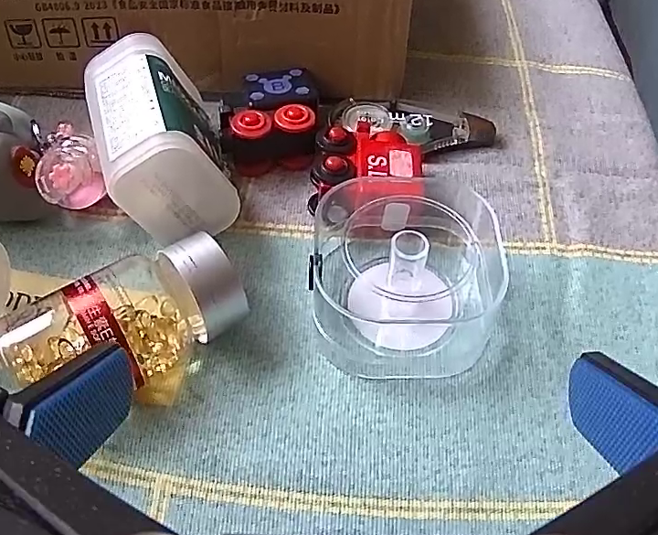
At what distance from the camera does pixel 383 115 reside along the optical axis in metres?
0.351

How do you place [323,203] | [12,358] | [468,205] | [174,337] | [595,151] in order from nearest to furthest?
[12,358]
[174,337]
[323,203]
[468,205]
[595,151]

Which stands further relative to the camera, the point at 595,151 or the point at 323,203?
the point at 595,151

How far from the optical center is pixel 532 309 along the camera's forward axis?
0.288 metres

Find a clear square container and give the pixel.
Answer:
(408, 273)

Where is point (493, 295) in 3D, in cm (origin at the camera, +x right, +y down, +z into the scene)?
(7.2, 1.3, 29.3)

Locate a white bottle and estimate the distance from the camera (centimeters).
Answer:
(157,136), 25.7 centimeters

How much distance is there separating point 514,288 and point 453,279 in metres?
0.028

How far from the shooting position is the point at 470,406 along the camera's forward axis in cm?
25.9

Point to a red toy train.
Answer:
(376, 155)

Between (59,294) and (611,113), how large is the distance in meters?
0.321

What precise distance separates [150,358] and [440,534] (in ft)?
0.393

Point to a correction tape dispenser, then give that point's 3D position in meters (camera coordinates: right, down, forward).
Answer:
(431, 123), at (0.054, -0.076, 0.350)

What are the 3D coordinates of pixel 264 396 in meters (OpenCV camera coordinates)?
(-0.025, 0.050, 0.260)

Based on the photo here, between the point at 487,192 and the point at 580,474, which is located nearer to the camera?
the point at 580,474

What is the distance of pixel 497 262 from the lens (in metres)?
0.304

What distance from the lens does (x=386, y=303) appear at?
28.9cm

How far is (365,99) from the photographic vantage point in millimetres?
366

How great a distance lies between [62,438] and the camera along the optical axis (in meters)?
0.105

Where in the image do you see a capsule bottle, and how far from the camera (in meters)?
(121, 315), 0.229 meters

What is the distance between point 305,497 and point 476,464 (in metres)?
0.064

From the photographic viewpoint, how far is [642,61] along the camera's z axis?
1.044m

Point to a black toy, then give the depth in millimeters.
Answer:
(276, 118), 323 millimeters
